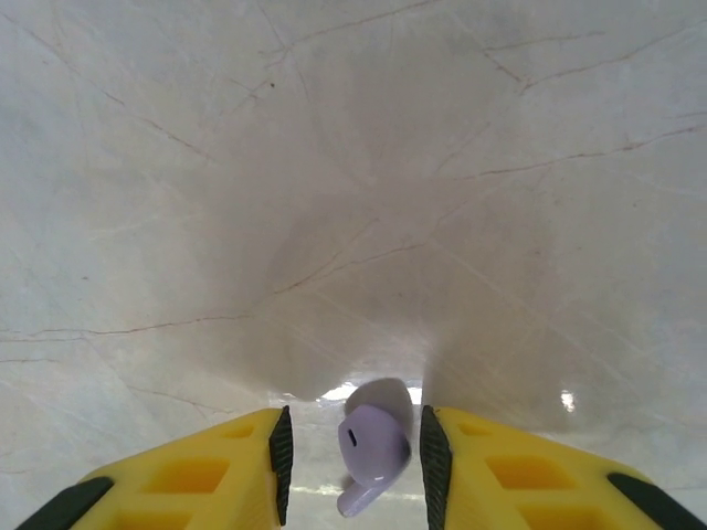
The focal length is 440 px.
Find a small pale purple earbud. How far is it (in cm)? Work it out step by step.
Location: (373, 444)
Opposite edges: (343, 460), (407, 461)
Span in the image = √((407 − 343)² + (461 − 460)²) = 64 px
Physical span ≈ 1.4 cm
Depth = focal length × physical span ÷ span in the image = 440 × 1.4 ÷ 64 = 9.6 cm
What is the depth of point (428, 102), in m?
0.073
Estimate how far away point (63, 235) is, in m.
0.095
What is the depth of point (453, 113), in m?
0.073
